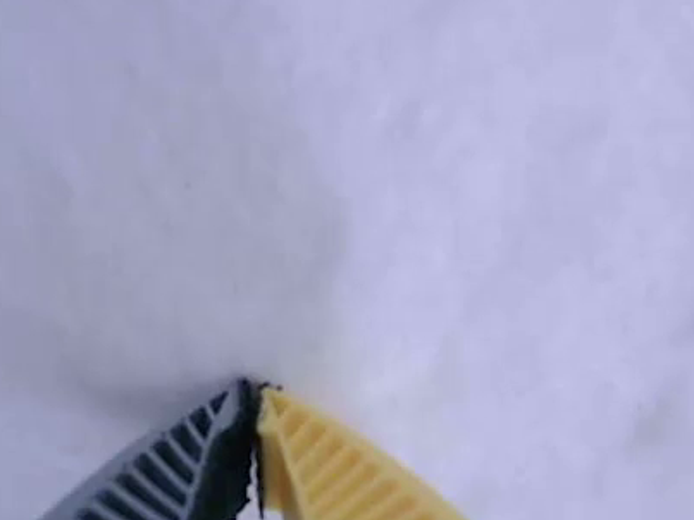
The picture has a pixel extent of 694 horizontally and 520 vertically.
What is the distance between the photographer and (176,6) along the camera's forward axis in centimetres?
11.1

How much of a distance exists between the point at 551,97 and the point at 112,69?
6.4 cm

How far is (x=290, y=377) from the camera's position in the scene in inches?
4.82

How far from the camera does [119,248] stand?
11.6cm

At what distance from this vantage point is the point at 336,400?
0.406ft

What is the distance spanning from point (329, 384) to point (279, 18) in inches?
2.20

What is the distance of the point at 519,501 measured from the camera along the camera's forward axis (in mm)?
129

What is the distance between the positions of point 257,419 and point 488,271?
0.139ft

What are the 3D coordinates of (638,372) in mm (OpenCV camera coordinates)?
(46, 18, 127)

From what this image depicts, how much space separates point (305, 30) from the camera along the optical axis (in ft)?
0.371

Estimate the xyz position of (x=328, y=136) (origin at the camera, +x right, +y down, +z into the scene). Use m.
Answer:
(-0.003, -0.018, 0.116)

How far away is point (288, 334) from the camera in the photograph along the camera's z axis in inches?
4.74

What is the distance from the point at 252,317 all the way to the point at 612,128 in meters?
0.061

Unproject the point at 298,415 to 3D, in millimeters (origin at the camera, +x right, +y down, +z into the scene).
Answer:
(-7, 23, 113)

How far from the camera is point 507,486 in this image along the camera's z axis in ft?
0.421

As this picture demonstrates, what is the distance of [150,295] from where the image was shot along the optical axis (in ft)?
0.386

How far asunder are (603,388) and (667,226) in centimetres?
2.7
